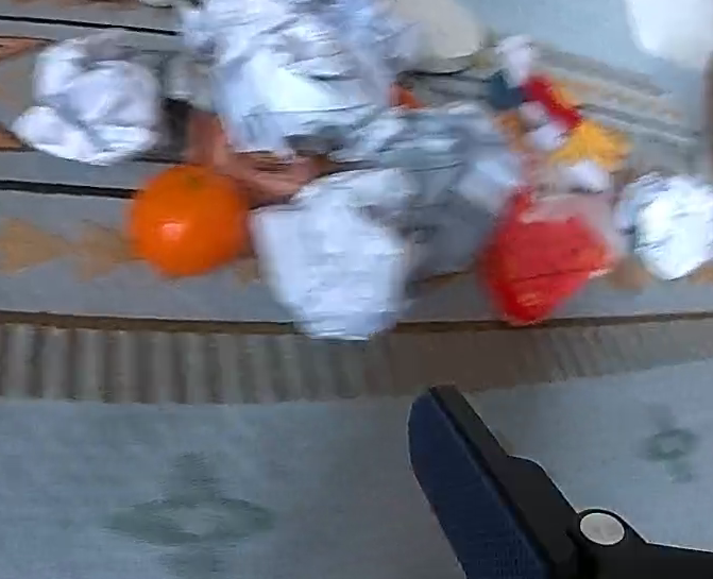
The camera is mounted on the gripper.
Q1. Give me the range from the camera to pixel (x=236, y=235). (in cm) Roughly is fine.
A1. around 21 centimetres

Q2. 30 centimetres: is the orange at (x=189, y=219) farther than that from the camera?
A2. no

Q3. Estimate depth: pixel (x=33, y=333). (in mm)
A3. around 176 millimetres

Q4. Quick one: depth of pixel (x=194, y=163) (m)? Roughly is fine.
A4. around 0.23 metres

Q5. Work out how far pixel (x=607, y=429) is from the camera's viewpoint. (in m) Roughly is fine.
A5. around 0.25 metres

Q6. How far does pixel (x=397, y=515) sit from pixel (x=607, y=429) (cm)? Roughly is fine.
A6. around 11 centimetres

